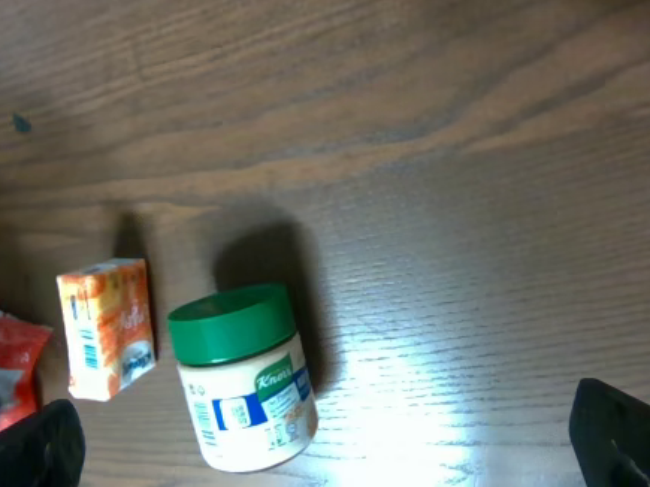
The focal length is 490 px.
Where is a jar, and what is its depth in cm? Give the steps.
Location: (236, 344)
Endpoints: (186, 395), (303, 364)
Apparent size = sqrt((303 - 186)^2 + (395 - 364)^2) = 121 px
Actual size: about 6.0 cm
Depth = focal length * actual size / apparent size = 490 * 6.0 / 121 = 24.3 cm
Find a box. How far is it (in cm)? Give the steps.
Location: (103, 292)
Endpoints: (66, 334), (149, 325)
Apparent size = sqrt((149 - 66)^2 + (334 - 325)^2) = 83 px
Actual size: about 4.8 cm
Depth = focal length * actual size / apparent size = 490 * 4.8 / 83 = 28.3 cm
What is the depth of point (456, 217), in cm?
25.0
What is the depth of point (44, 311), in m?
0.340
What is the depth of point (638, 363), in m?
0.240
